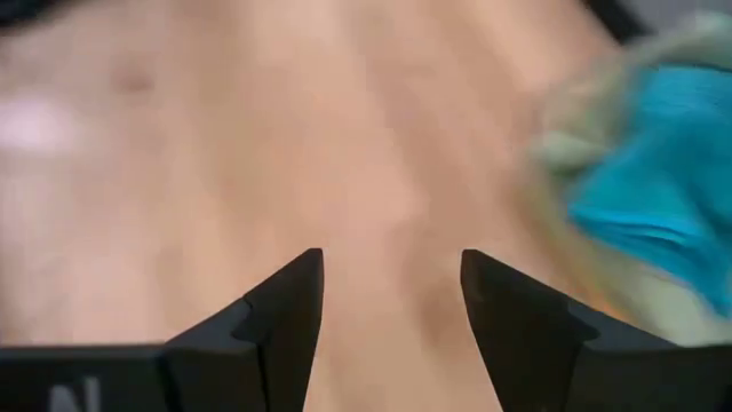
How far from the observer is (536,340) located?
71 mm

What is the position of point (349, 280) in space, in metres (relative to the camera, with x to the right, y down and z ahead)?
(-0.015, 0.069, 0.336)

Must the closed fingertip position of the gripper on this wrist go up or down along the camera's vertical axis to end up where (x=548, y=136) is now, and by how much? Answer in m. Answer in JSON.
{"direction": "up", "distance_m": 0.077}

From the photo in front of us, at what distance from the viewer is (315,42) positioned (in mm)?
409

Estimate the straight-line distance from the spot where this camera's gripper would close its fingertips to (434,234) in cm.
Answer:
23.2

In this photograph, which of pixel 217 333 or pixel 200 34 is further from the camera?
pixel 200 34

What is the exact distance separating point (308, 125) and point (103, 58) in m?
0.29

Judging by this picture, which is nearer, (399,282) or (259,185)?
(399,282)

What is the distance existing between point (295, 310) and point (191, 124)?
39.3 cm

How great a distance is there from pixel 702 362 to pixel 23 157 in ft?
1.94

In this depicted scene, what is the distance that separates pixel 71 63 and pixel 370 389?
1.696ft

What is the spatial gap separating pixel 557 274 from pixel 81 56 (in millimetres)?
587

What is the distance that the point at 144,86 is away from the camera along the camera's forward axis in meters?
0.43

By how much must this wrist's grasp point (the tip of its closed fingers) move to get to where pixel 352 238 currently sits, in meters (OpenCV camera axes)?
(-0.022, 0.013, 0.237)

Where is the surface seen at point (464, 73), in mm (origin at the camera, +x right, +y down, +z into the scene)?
(99, -131, 371)

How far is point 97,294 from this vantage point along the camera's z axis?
37.2 centimetres

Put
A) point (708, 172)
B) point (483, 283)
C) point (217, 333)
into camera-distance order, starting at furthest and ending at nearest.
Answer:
point (708, 172)
point (483, 283)
point (217, 333)

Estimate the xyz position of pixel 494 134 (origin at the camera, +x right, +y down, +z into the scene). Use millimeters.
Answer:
(122, -66, 350)

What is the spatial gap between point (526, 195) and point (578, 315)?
28.3cm

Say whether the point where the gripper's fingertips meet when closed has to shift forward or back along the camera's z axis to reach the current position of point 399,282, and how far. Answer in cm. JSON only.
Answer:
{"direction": "forward", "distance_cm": 22.0}

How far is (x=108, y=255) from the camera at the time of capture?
38.1 centimetres

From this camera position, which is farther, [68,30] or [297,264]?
[68,30]

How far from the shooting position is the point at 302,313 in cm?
7.9

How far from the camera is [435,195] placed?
34.4cm

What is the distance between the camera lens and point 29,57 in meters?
0.47

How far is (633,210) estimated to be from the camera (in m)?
0.27

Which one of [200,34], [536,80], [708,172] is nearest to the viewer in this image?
[708,172]
